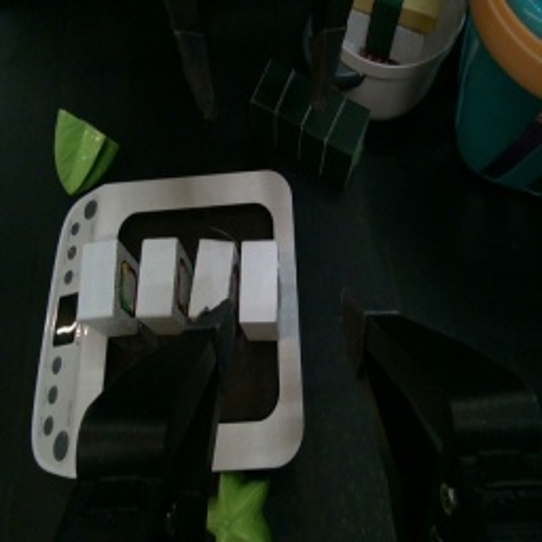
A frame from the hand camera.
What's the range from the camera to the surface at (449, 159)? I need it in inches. 10.6 inches.
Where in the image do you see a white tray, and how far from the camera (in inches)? (255, 413), 7.9 inches
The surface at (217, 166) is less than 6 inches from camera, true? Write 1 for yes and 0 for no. 0
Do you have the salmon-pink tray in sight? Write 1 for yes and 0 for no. 0
